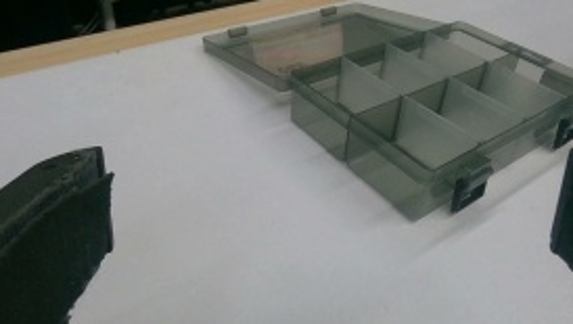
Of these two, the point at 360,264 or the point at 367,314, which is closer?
the point at 367,314

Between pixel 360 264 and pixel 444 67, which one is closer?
pixel 360 264

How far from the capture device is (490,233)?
0.271 m

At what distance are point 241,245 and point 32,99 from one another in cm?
22.2

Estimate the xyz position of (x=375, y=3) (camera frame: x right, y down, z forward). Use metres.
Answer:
(0.110, -0.196, 0.548)

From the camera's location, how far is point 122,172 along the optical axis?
0.296m

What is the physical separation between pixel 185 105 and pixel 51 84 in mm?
117

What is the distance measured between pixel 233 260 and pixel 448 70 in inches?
9.80

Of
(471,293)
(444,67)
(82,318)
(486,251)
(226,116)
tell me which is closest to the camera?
(82,318)

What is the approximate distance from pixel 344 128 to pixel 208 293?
0.433ft

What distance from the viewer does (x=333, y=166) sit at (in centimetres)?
30.9

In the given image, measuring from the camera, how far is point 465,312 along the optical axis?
0.758 feet

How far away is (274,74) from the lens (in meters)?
0.358

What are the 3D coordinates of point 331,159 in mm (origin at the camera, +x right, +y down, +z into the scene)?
(31, -2, 314)

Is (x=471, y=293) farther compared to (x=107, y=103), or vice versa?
(x=107, y=103)

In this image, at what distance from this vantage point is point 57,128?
0.327 meters

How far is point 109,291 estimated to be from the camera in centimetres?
23.0

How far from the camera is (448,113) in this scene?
1.104 ft

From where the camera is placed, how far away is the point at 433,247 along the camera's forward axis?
10.27 inches

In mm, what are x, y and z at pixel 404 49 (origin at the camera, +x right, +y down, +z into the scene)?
(102, -97, 384)

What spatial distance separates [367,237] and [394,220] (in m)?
0.022

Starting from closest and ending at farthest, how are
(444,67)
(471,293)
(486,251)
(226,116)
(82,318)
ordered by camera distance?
1. (82,318)
2. (471,293)
3. (486,251)
4. (226,116)
5. (444,67)

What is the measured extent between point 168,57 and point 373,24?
0.221 m
